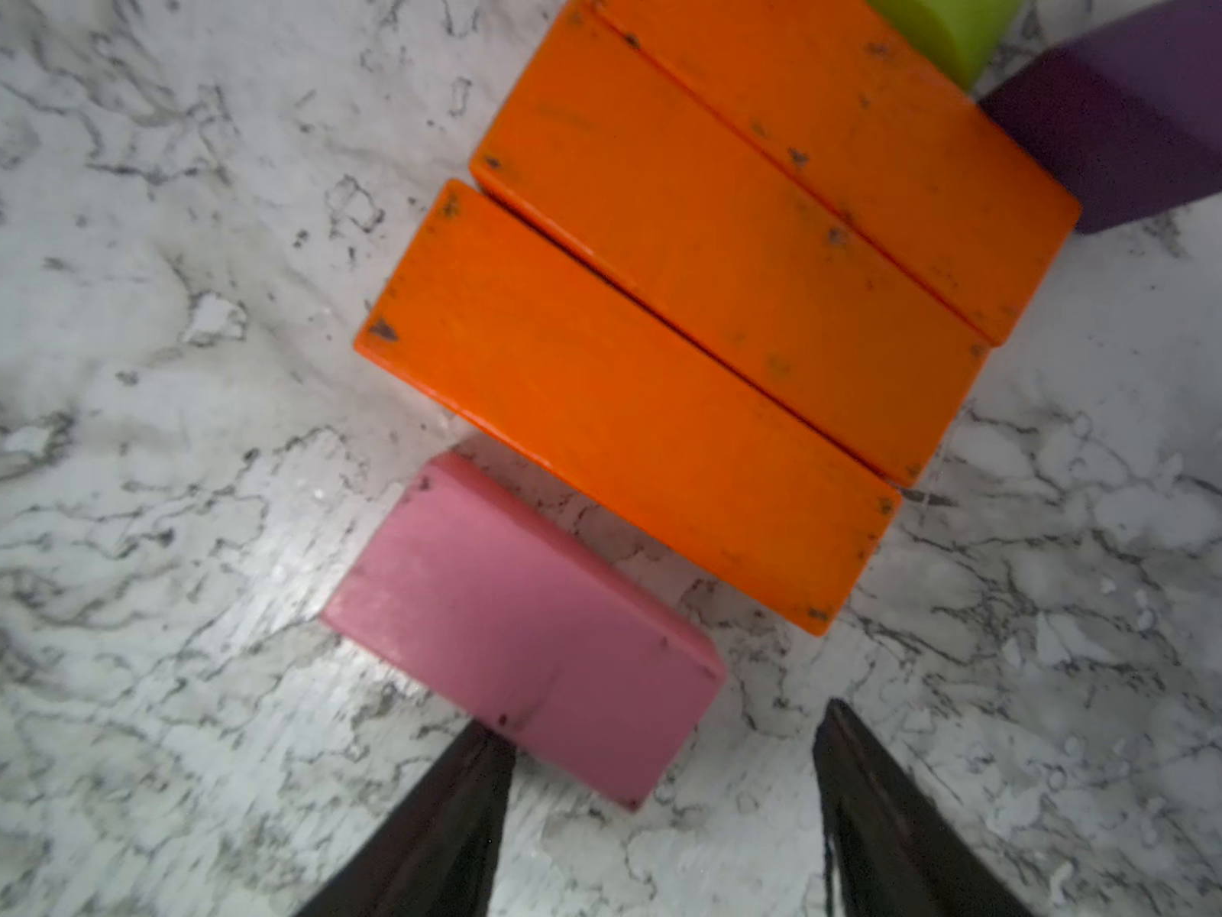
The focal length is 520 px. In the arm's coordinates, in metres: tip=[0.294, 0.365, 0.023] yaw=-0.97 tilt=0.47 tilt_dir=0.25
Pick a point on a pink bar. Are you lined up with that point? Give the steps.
Pink bar: pixel (522, 626)
Going straight down, the gripper lands at: (675, 742)
Error right in the image ≈ -0.026 m
Error up in the image ≈ 0.025 m
Image right, in the arm's axes = (cos(yaw), sin(yaw)) = (cos(-0.97), sin(-0.97)) = (0.565, -0.825)
Image up, in the arm's axes = (-sin(yaw), cos(yaw)) = (0.825, 0.565)
Move = error right × image right + error up × image up = -0.026 × (0.565, -0.825) + 0.025 × (0.825, 0.565) = (0.006, 0.036) m
Target = tip + move = (0.294, 0.365) + (0.006, 0.036) = (0.300, 0.401) m
Length of the move = √(0.006² + 0.036²) = 0.036 m
Lined up (within 0.02 m)? 0.036 ≥ 0.02, so no
